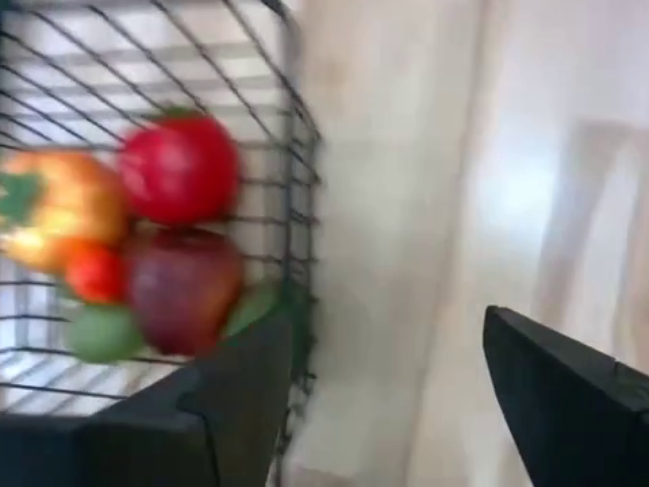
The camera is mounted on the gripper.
Input: What's the 3D distance point (168, 317) to the yellow-orange pepper near (56, 207)? Roughly is fine. Write numbers in words.
Output: ten centimetres
Input: How distant is point (143, 391) from point (314, 296)? Roughly is fine. Write numbers in words.
Output: twenty-two centimetres
Input: From the camera's point of view, is point (68, 111) more than 20 centimetres away?
Output: yes
Input: In the actual world, point (108, 121) is how far from point (231, 238)? Roughly is fine. Write numbers in words.
Output: thirteen centimetres
Input: Find the depth of point (314, 296). Roughly is fine. Write numbers in words.
Output: twenty-nine centimetres
Input: Give the depth of point (168, 317) relative to the camera. Roughly is fine. Write numbers in words.
Output: twenty-four centimetres
Input: Along the viewing direction, how far away is the yellow-orange pepper near (56, 207)? Roughly is fine. Write numbers in words.
Output: twenty-six centimetres
Input: Would you say point (108, 121) sits under 74 centimetres away from the camera?
Output: yes
